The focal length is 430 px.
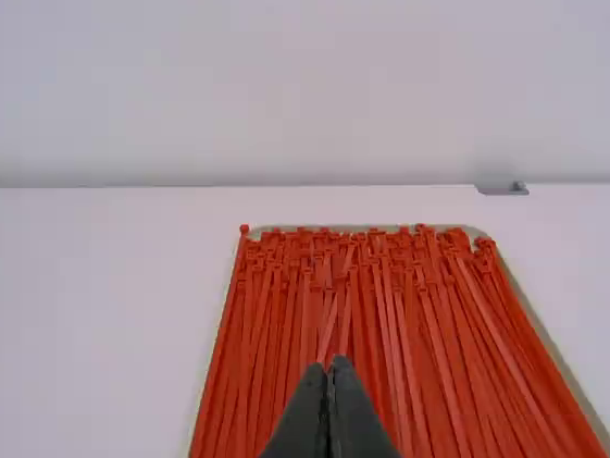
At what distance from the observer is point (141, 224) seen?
19.22 inches

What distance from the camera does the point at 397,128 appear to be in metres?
0.55

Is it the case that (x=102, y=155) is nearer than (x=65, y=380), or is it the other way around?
(x=65, y=380)

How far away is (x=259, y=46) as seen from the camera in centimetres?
50.1

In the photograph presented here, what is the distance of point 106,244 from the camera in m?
0.46

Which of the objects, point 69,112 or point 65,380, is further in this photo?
point 69,112

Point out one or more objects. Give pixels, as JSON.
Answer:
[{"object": "ties", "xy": [405, 331]}]

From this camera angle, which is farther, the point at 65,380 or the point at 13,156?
the point at 13,156

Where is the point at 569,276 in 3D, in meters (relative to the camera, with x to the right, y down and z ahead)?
(0.258, 0.047, 0.399)

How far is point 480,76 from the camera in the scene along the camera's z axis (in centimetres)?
51.4

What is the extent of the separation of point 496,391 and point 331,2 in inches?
16.82

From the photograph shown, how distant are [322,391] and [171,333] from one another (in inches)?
11.85

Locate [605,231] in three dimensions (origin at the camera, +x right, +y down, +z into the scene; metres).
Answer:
(0.342, 0.003, 0.463)

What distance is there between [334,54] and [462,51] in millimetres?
155

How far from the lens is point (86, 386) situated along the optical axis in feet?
1.01

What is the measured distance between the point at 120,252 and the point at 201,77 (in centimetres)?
23.1

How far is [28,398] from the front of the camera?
30.3 cm

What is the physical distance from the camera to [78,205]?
530 mm
